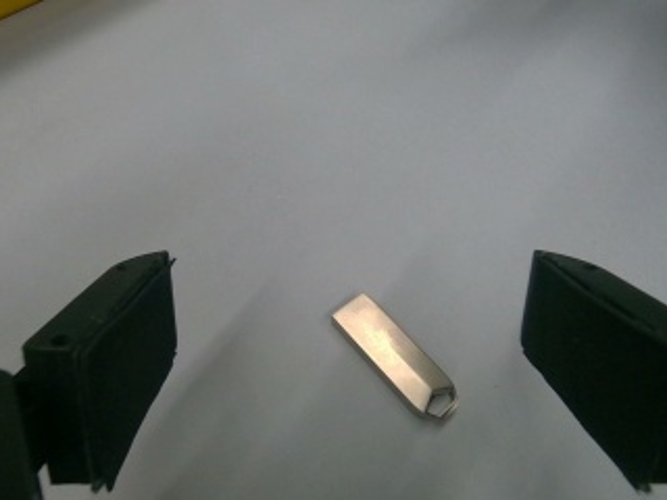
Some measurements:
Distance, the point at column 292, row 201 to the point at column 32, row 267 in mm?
Approx. 82 millimeters
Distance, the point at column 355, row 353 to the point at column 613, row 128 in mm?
Approx. 140 millimeters
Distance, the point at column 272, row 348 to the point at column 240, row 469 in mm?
Approx. 31 millimeters
